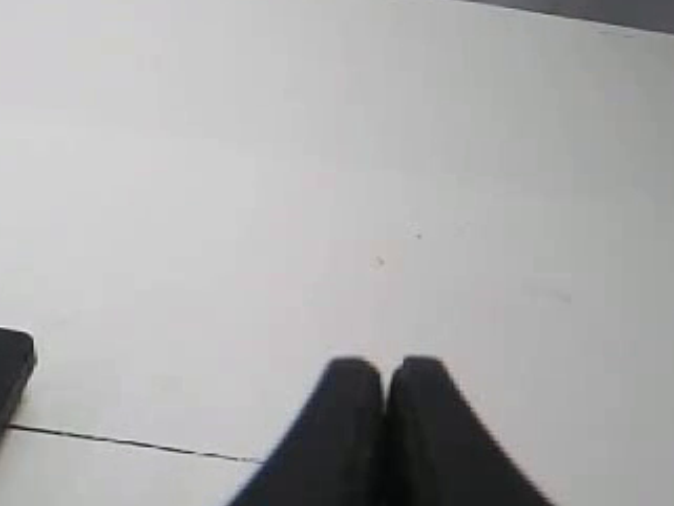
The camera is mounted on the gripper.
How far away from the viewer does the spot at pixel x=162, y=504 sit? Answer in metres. 0.319 m
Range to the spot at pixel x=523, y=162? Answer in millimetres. 509 mm
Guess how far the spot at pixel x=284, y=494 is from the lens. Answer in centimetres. 8.5 cm
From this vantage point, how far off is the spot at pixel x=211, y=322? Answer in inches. 15.2 in
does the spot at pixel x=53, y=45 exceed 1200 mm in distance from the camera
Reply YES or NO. NO
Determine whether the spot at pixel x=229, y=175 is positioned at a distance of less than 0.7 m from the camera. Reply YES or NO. YES
